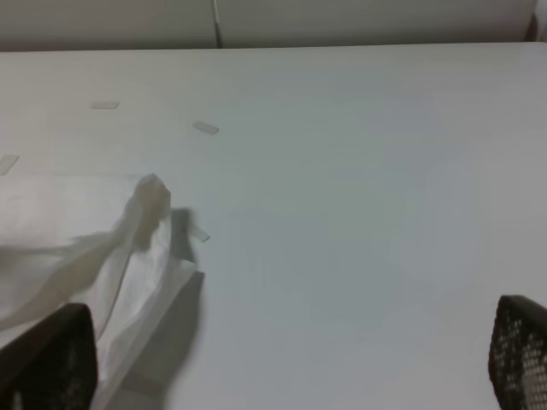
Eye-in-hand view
[INFO] end effector tip to the white fabric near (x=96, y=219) distance: 314 millimetres
